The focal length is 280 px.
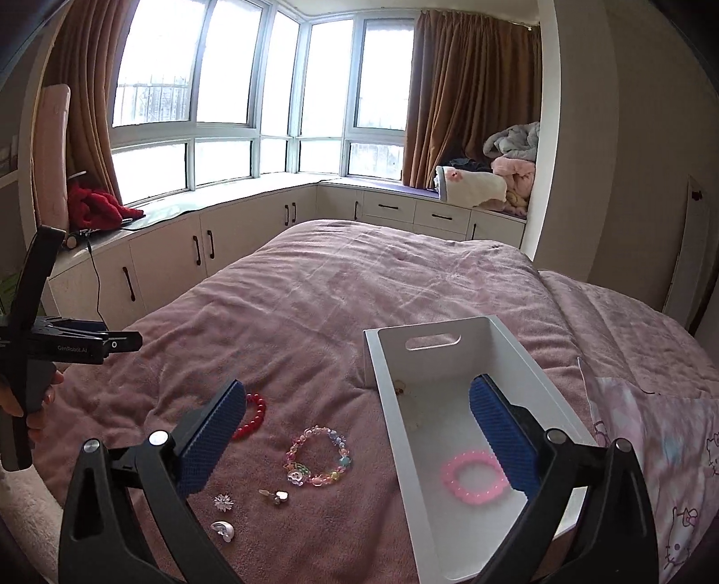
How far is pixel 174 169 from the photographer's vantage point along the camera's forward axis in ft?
4.459

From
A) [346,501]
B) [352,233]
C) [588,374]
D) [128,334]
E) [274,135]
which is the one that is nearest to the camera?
[128,334]

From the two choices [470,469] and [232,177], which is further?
[232,177]

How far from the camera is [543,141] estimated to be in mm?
1198

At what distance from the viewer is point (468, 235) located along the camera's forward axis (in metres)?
1.671

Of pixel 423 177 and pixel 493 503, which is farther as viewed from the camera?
pixel 423 177

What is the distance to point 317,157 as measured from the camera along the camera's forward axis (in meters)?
2.443

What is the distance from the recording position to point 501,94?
1.567m

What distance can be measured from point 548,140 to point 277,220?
1645 millimetres

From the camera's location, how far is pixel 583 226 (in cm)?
109.0

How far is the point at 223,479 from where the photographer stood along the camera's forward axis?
225mm

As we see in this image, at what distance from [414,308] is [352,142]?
2225 millimetres

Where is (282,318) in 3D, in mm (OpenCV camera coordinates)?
(-137, 47, 480)

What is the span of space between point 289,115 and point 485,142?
180.2 cm

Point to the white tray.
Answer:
(406, 431)

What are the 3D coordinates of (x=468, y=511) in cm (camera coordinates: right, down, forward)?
(11.3, 22.5, 20.3)

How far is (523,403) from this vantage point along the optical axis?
261 millimetres

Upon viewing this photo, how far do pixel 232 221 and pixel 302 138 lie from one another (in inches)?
64.81
